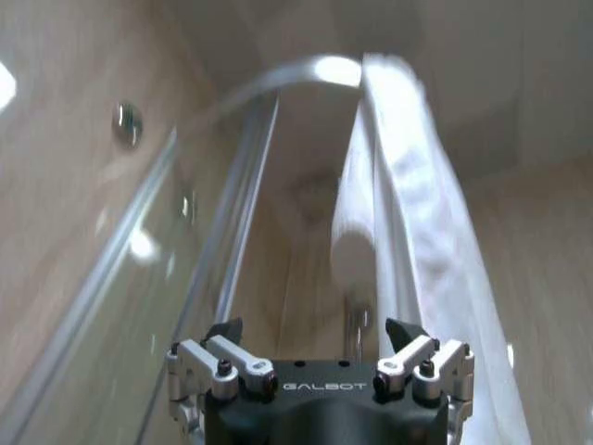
**Question:** How much is the distance from the white towel at (x=408, y=223) to the surface at (x=437, y=222)? [inches] Just the number.
**Answer:** 1.7

**Question:** Could you check which is nearer to the camera, the surface at (x=415, y=140) or the white towel at (x=408, y=223)?
**Answer:** white towel at (x=408, y=223)

**Question:** For the surface at (x=457, y=133) and the surface at (x=437, y=222), how much farther from the camera is the first? [inches] Just the number.
**Answer:** 33.7

**Question:** How far is the surface at (x=133, y=98) away from the surface at (x=14, y=302)? [inches] Just the number.
**Answer:** 22.0

**Question:** From where this photo was taken, how far away is the surface at (x=133, y=98)? [inches] Just the number.
**Answer:** 38.6

**Question:** Say the depth of the surface at (x=451, y=41). [inches] Just the number.
**Answer:** 43.9

**Question:** The surface at (x=14, y=302) or the surface at (x=116, y=301), farther from camera?
**Answer:** surface at (x=116, y=301)

